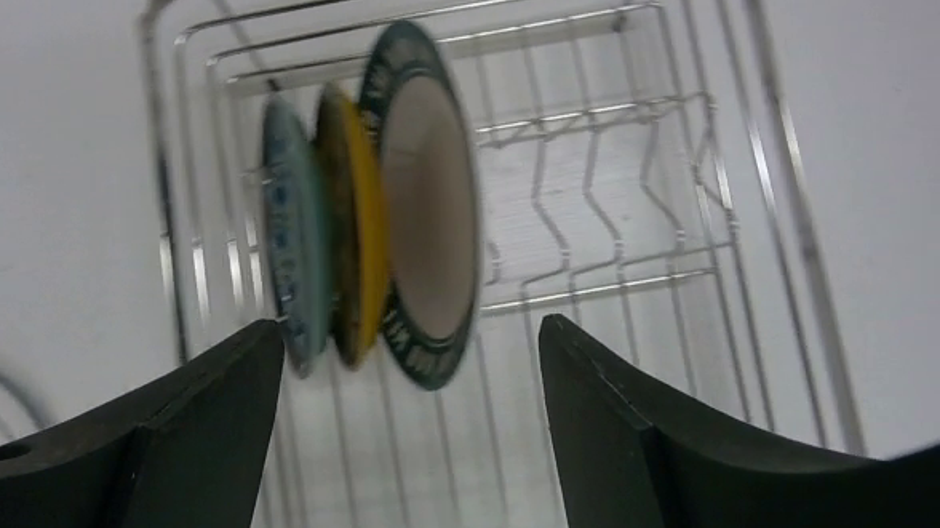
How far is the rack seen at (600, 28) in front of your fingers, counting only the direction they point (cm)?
29.9
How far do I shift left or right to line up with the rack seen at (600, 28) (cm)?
11.9 to the right
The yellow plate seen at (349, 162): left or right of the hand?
left
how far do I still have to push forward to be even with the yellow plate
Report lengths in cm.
12.5
